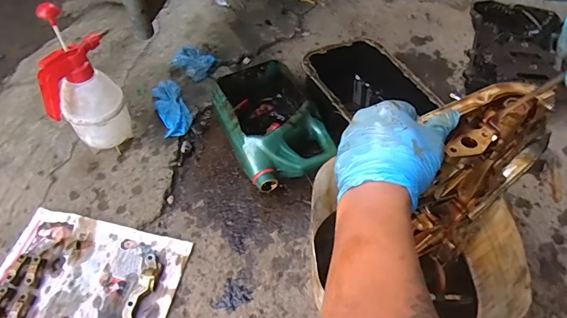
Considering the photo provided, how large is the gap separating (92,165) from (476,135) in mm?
745

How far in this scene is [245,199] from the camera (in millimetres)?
838

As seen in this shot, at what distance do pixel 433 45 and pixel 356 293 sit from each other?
40.77 inches

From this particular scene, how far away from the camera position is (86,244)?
0.758m

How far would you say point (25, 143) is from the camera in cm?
87.8

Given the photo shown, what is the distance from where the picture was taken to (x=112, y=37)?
112.1 cm

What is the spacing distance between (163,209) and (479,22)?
2.979 ft

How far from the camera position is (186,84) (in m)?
1.010

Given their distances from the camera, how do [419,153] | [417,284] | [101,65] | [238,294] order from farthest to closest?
1. [101,65]
2. [238,294]
3. [419,153]
4. [417,284]

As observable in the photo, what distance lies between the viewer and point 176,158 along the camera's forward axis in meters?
0.890

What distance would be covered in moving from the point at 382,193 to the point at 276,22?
992 mm

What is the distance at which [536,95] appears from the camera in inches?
16.44

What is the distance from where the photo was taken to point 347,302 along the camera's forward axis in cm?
22.7

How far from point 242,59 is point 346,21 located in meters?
0.341

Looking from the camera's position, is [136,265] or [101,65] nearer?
[136,265]

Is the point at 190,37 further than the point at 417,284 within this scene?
Yes

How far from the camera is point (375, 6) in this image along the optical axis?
1.245 m

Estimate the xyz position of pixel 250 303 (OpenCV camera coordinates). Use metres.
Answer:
(-0.057, 0.249, 0.707)

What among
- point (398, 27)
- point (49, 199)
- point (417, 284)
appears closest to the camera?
point (417, 284)

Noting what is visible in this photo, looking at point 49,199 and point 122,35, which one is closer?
point 49,199

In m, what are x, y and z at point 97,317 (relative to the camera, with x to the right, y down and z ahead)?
(-0.314, 0.269, 0.692)

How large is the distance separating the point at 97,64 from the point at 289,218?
675mm

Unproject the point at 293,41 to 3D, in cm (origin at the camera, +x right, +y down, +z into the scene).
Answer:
(2.8, -33.1, 115.2)
